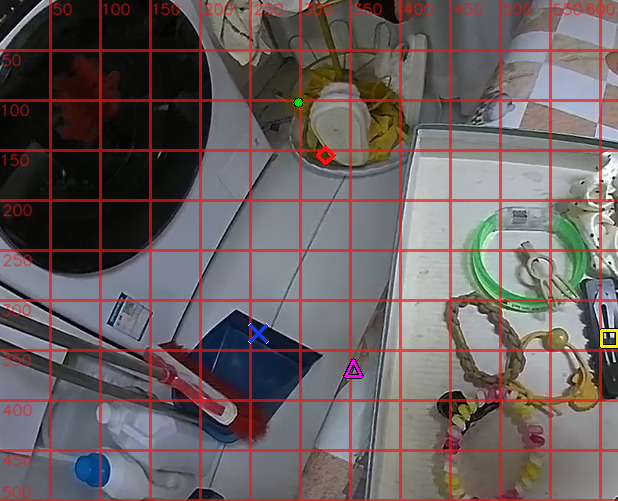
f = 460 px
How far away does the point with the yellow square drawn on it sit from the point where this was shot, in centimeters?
23.7 centimeters.

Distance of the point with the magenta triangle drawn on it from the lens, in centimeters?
29.8 centimeters.

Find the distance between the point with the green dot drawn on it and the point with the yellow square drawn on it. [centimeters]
108.2 centimeters.

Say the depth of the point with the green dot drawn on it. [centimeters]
119.4 centimeters.

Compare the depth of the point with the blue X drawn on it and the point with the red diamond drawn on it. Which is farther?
The point with the red diamond drawn on it.

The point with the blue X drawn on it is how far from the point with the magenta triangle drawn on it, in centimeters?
69.7 centimeters.

